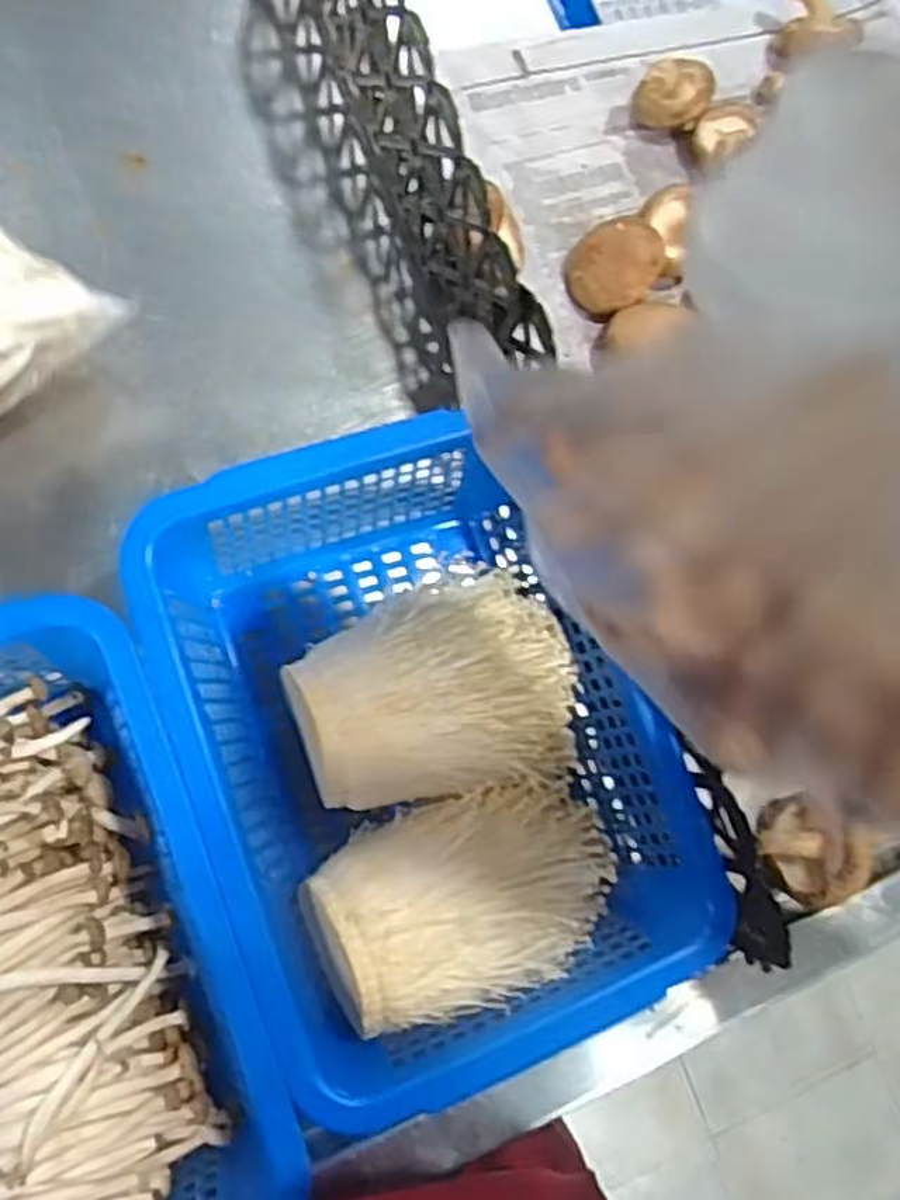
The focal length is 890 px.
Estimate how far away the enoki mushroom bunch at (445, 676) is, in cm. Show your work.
Opposite edges: (291, 714), (573, 658)
Actual span: about 14.7 cm
Span in the image = sqrt((573 - 291)^2 + (714 - 658)^2) = 288 px
Depth = focal length * actual span / span in the image = 890 * 14.7 / 288 = 45.4 cm
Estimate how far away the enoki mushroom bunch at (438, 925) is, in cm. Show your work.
Opposite edges: (318, 956), (611, 848)
Actual span: about 15.2 cm
Span in the image = sqrt((611 - 318)^2 + (956 - 848)^2) = 312 px
Depth = focal length * actual span / span in the image = 890 * 15.2 / 312 = 43.4 cm
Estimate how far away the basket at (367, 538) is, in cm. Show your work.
Opposite edges: (322, 441), (531, 1069)
Actual span: about 33.3 cm
Span in the image = sqrt((531 - 322)^2 + (1069 - 441)^2) = 662 px
Depth = focal length * actual span / span in the image = 890 * 33.3 / 662 = 44.8 cm
